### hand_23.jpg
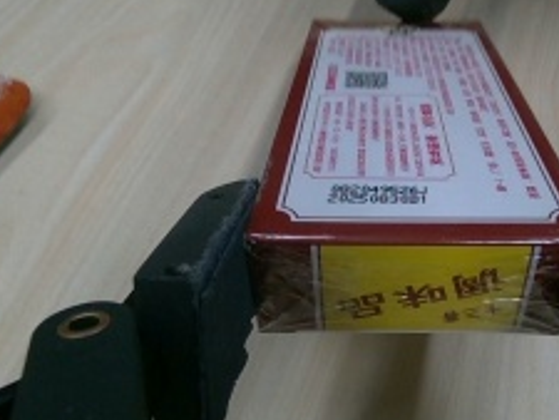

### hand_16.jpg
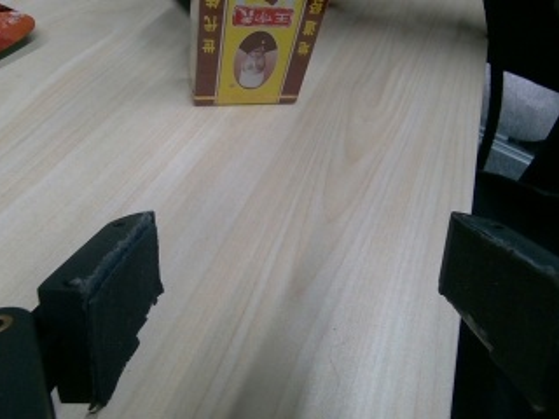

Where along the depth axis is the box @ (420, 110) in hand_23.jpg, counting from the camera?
10.9 cm.
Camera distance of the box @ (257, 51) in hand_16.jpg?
18.9 cm.
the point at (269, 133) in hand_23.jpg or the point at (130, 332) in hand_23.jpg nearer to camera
The point at (130, 332) in hand_23.jpg.
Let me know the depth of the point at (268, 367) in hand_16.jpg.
13.7 cm.
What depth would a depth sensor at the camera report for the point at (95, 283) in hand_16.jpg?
6.4 cm.
